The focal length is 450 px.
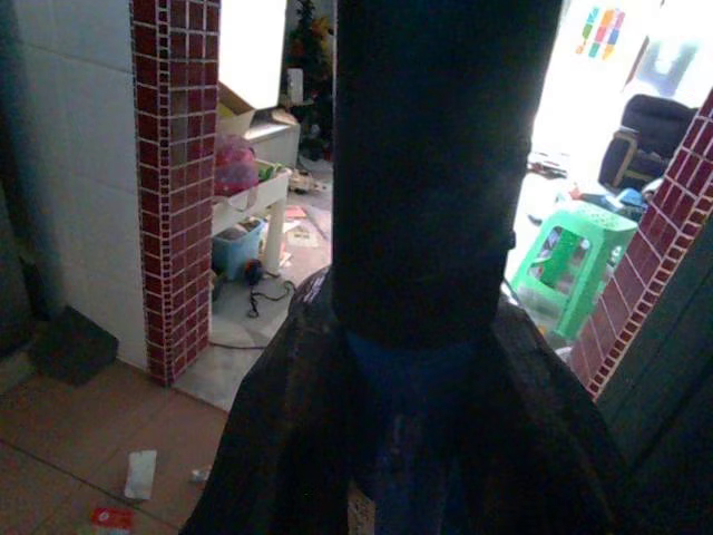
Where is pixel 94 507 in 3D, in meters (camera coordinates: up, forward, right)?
(-0.445, 0.831, -0.478)

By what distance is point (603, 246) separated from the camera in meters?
1.470

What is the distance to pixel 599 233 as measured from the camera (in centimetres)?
146.8

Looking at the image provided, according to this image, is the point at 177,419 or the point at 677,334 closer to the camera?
the point at 677,334

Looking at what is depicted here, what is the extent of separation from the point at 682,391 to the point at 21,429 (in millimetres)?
1209

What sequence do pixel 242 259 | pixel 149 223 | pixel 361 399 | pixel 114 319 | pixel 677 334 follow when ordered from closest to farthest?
pixel 361 399 < pixel 677 334 < pixel 149 223 < pixel 114 319 < pixel 242 259

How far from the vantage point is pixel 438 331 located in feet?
0.210

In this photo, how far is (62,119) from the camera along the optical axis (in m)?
0.865

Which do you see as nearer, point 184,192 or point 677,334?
point 677,334

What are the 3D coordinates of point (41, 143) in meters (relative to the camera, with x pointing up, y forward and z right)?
(0.240, 0.912, -0.630)

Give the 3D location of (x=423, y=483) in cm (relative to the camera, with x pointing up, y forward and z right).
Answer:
(-3.7, 7.7, 1.2)

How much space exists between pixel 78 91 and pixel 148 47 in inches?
7.67

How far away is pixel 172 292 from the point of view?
975 mm

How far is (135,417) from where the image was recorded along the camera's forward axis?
3.255 feet

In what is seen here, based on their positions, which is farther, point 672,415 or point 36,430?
point 36,430

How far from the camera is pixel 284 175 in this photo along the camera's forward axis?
141.8 centimetres

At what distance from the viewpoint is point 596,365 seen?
0.807 meters

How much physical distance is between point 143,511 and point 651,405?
902mm

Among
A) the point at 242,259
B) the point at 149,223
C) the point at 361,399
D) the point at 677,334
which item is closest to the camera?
the point at 361,399

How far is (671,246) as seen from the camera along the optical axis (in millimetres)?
685

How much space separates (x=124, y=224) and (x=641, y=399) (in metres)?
0.992

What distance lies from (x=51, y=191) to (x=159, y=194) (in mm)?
294

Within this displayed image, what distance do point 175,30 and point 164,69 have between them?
6.6 centimetres
